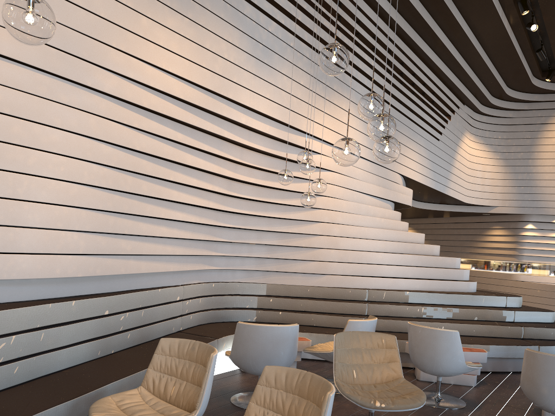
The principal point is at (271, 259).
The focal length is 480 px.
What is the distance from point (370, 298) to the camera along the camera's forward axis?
6.73 metres

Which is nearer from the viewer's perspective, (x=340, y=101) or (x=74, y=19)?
(x=74, y=19)

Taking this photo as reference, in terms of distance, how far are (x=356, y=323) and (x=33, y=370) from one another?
2.83 m

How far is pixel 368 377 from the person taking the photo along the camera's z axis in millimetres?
3866

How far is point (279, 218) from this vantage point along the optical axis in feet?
21.5

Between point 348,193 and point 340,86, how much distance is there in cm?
149

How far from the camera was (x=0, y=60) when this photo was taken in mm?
3052

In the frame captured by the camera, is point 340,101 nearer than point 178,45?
No

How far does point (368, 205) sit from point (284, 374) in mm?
5189

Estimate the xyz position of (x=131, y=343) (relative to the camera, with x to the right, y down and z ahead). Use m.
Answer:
(-1.32, 0.79, 4.51)

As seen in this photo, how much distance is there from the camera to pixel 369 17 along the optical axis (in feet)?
24.2

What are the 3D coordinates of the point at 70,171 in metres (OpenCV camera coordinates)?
(-1.49, -0.65, 3.53)

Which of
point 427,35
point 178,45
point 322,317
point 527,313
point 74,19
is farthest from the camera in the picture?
point 427,35

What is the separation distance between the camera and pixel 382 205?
803 centimetres

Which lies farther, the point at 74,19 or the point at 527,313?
the point at 527,313

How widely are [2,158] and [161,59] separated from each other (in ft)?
5.42

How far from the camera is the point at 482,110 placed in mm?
12251

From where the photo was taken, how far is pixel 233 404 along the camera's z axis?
4249 millimetres

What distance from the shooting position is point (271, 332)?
403 cm

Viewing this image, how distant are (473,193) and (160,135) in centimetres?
1046

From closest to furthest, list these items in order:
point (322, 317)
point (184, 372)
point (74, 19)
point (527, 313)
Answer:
point (184, 372)
point (74, 19)
point (322, 317)
point (527, 313)

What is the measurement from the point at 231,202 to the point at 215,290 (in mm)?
1217

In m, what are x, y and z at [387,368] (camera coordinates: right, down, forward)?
(0.94, 0.88, 3.89)
